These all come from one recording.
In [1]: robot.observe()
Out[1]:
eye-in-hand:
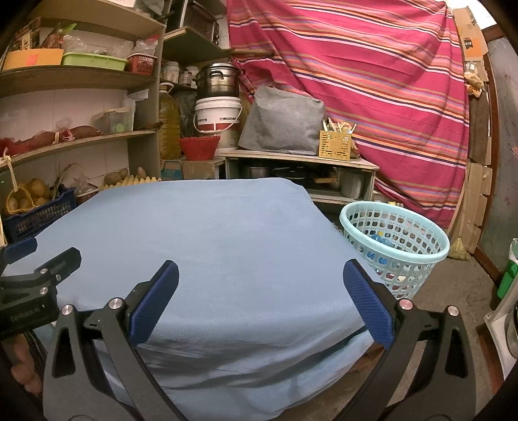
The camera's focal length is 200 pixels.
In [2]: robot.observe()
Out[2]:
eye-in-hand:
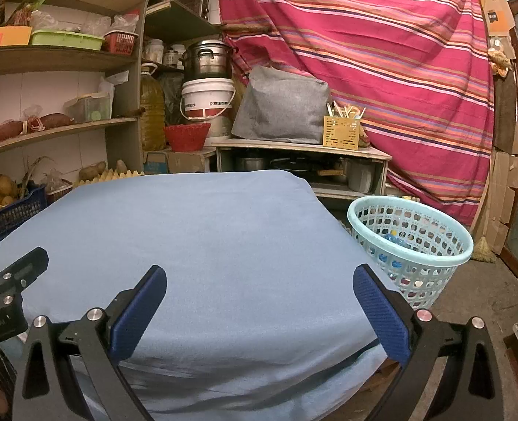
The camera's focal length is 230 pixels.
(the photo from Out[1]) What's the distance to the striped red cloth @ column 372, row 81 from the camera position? Roughly 93.8cm.
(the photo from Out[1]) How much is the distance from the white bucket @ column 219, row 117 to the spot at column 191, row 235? Roughly 97.2cm.
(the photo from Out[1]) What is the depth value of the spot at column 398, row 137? Roughly 99.2cm.
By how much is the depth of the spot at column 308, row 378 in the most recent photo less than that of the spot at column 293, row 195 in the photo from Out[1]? 34.0cm.
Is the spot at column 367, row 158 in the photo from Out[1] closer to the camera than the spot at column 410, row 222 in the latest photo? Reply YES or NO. NO.
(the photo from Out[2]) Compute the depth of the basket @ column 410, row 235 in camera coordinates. Roughly 43.0cm.
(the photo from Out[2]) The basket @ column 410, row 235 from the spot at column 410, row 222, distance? Roughly 2.8cm.
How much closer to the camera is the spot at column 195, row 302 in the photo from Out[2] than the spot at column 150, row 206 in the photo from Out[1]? 24.9cm.
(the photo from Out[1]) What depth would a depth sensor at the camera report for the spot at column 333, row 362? Roughly 18.6cm.
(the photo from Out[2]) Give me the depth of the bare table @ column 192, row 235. Roughly 33.4cm.
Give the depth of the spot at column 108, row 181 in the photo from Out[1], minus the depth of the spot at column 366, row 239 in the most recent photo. 53.6cm.
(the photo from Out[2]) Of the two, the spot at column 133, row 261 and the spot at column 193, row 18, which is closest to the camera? The spot at column 133, row 261.
